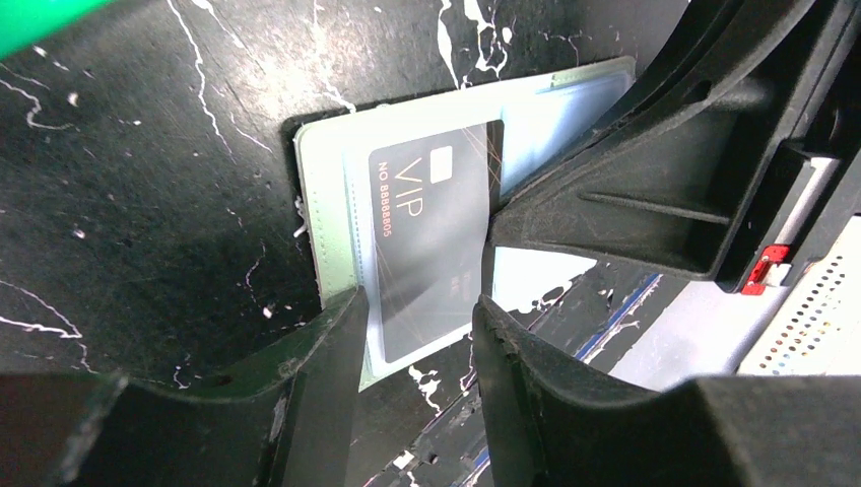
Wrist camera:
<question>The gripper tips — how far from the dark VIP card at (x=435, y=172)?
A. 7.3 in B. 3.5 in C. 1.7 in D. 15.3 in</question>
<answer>C.</answer>
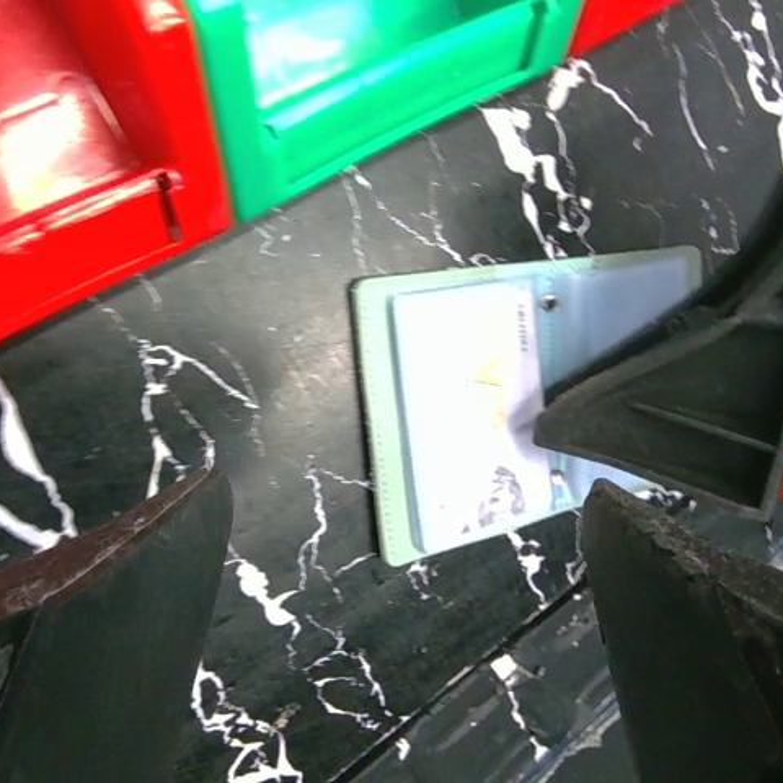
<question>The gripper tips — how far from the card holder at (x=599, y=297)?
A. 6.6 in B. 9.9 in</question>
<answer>A.</answer>
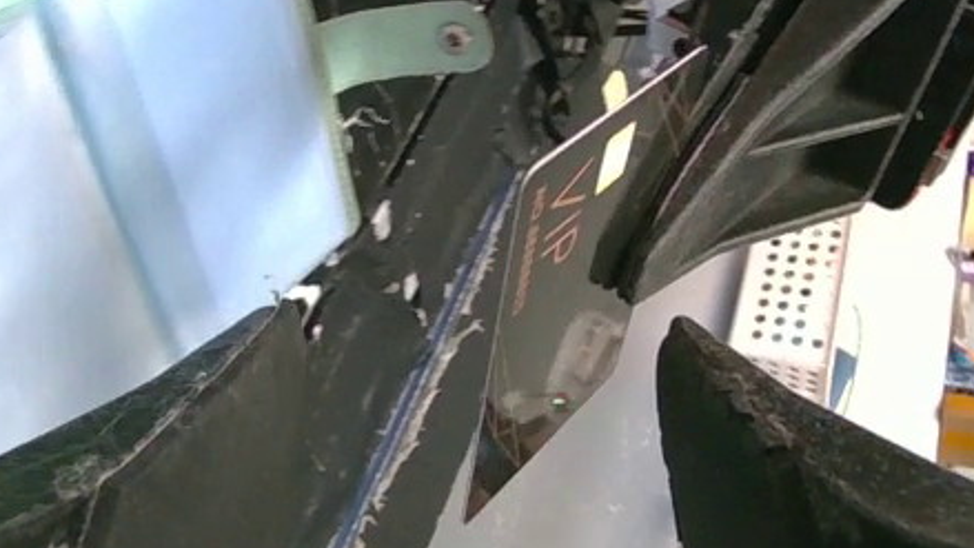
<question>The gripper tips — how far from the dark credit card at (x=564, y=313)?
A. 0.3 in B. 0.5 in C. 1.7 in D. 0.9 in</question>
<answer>D.</answer>
